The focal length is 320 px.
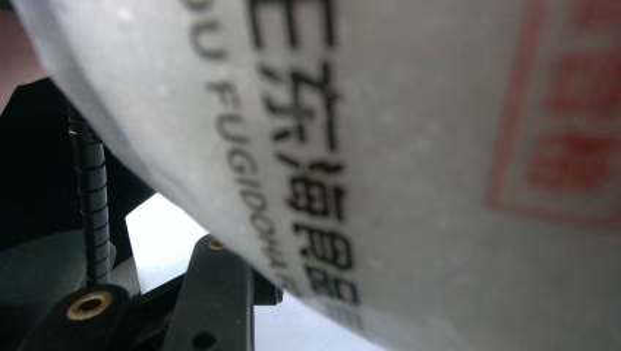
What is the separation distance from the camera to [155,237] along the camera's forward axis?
1.050 feet

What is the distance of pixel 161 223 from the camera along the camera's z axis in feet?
1.09

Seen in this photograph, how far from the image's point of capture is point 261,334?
0.21 metres
